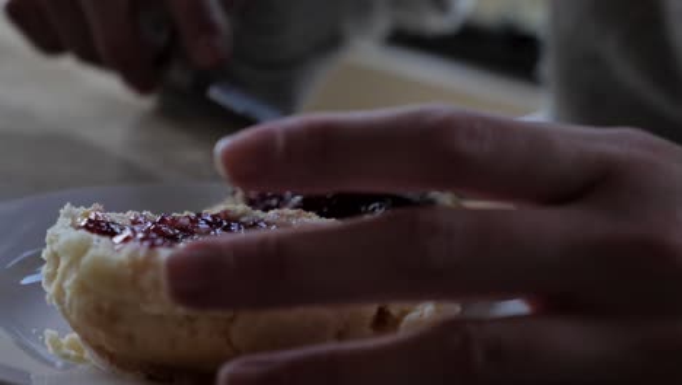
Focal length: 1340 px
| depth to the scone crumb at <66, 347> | 24 centimeters. |
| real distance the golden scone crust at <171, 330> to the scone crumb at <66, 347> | 2 centimeters. |
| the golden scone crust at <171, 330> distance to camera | 23 centimeters. |
